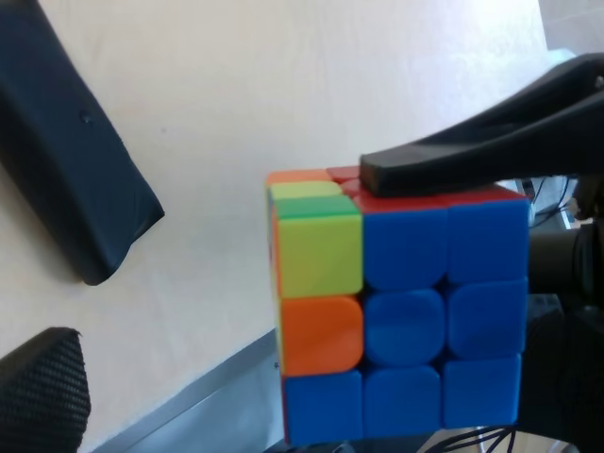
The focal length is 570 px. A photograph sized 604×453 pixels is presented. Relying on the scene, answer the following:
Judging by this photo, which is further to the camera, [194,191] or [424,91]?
[424,91]

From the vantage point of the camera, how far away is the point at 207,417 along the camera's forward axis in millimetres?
595

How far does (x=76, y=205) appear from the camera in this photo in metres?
0.336

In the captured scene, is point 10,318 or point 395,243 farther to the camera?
point 10,318

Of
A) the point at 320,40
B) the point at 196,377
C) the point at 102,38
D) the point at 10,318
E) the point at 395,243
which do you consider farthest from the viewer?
the point at 320,40

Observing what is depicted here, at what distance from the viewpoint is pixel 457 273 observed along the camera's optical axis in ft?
0.421

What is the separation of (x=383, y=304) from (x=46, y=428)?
0.232 feet

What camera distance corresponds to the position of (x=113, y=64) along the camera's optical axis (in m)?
0.395

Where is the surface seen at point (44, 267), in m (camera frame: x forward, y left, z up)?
(0.358, 0.160, -0.025)

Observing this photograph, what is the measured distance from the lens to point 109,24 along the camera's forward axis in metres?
0.394

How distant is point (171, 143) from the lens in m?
0.421

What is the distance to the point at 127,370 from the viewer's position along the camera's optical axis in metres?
0.390

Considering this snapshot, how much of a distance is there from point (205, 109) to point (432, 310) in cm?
34.7

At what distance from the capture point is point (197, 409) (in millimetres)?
588

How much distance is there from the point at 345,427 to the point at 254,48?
0.394 metres

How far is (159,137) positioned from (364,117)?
0.222 metres

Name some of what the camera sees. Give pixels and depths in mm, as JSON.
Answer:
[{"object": "cube", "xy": [415, 321], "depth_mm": 130}, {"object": "long black pouch", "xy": [75, 160], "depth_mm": 338}]

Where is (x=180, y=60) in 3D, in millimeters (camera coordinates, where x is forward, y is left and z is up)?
(430, 92, 124)
